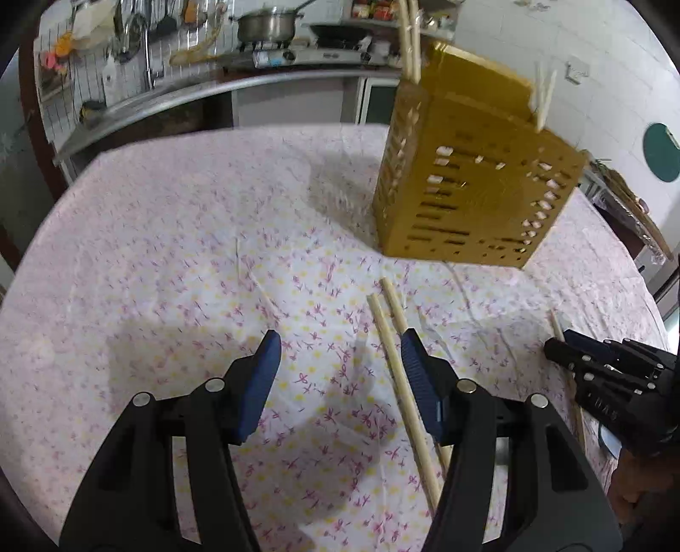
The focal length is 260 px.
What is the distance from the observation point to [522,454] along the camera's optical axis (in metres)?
0.048

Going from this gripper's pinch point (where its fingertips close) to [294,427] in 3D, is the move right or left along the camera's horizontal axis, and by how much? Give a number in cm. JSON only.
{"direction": "left", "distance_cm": 2.4}

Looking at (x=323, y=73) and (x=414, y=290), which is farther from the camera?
(x=323, y=73)

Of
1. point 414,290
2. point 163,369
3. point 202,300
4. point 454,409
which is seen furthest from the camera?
point 414,290

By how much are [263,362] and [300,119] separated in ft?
3.726

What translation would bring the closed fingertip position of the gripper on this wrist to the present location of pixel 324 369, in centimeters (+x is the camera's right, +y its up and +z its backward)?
(-0.9, -2.2, -1.5)

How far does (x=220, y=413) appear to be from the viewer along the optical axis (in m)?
0.067

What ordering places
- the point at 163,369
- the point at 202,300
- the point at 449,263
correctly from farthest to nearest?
the point at 449,263 > the point at 202,300 > the point at 163,369

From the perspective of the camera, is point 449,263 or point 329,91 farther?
point 329,91

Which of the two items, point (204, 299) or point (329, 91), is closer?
point (204, 299)

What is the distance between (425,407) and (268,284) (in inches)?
5.17

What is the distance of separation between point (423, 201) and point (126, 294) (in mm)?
232

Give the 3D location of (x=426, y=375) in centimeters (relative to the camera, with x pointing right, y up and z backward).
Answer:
(3.1, -3.8, -8.6)

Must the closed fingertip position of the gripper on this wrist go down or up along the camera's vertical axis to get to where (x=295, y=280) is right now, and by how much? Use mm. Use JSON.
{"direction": "up", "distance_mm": 28}

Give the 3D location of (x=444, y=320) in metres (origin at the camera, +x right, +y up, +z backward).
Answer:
(0.075, -0.035, -0.174)

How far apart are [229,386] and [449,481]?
7.2cm

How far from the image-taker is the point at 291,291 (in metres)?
0.176

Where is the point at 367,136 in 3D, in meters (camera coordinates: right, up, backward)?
(0.042, 0.203, -0.358)

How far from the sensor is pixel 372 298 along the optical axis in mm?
180

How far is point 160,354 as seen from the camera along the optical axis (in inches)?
5.24

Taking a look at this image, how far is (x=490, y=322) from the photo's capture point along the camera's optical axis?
0.580 ft

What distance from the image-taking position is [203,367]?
13.5 centimetres

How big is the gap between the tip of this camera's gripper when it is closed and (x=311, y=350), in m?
0.030

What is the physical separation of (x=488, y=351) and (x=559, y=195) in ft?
0.464

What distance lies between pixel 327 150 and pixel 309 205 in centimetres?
12.1

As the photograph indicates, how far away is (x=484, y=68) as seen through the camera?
0.144 m

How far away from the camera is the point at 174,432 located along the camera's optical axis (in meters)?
0.060
